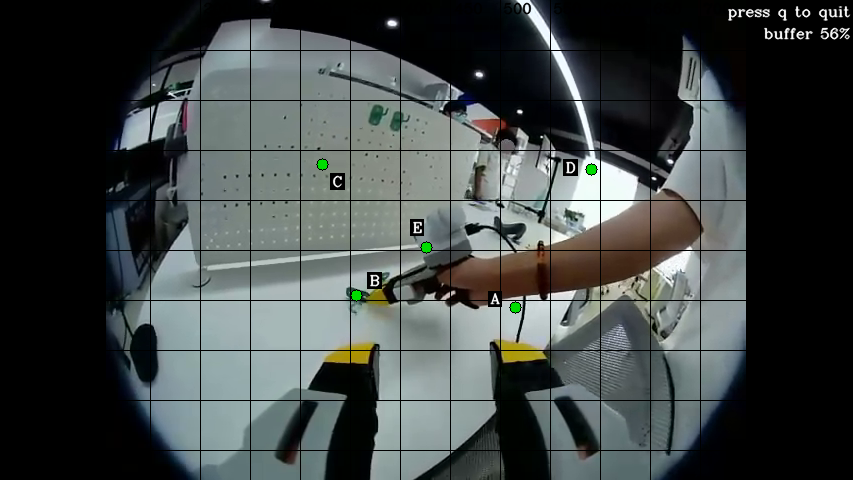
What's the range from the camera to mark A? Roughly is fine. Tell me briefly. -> About 43 centimeters.
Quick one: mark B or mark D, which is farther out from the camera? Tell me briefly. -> Mark D is further.
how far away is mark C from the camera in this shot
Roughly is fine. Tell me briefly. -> I'd estimate 34 centimeters.
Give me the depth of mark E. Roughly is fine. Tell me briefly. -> About 27 centimeters from the camera.
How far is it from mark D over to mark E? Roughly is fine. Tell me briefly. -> Estimated: 594 centimeters.
